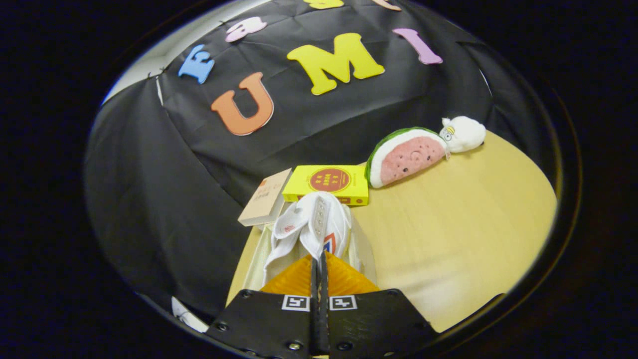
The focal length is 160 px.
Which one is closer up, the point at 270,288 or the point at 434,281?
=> point at 270,288
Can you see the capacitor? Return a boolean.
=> false
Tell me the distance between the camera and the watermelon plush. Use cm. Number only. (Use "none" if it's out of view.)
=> 40.9
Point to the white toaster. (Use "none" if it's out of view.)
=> none
